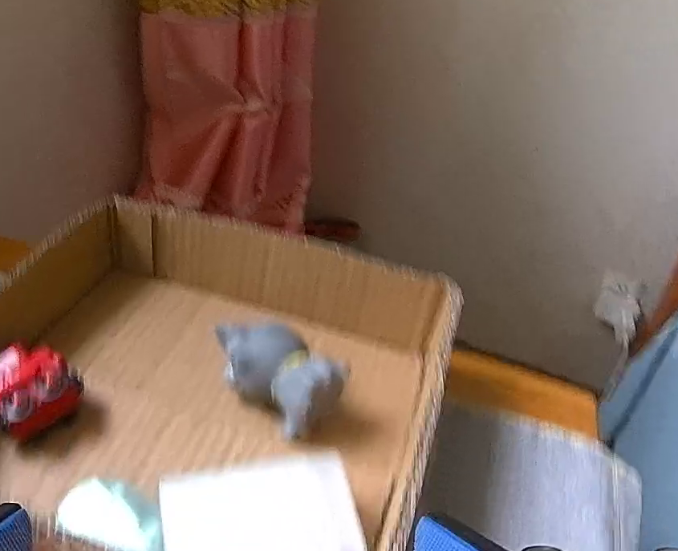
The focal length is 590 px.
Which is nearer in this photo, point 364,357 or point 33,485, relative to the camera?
point 33,485

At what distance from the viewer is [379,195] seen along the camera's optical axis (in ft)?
3.734

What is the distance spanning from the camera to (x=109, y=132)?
2.626ft

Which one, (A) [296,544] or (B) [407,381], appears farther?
(B) [407,381]

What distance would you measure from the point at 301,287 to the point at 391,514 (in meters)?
0.196

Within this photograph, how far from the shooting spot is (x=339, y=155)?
43.92 inches

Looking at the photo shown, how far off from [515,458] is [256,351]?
7.19 inches

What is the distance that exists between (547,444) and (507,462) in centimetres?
3.9

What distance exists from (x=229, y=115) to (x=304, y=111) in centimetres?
13.5

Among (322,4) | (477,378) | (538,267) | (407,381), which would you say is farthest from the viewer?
(538,267)

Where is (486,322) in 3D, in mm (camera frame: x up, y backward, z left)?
(-90, -1217, -308)

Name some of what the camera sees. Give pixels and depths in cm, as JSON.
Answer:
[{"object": "box", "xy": [431, 403], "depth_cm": 28.4}]

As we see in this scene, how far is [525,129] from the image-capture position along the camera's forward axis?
1003mm

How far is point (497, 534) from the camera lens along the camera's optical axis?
1.030ft

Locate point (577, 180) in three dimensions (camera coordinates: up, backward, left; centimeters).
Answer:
(18.2, -102.2, -43.6)

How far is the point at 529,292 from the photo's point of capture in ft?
3.798

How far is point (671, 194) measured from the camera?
3.192 feet

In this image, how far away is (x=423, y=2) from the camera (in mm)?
940
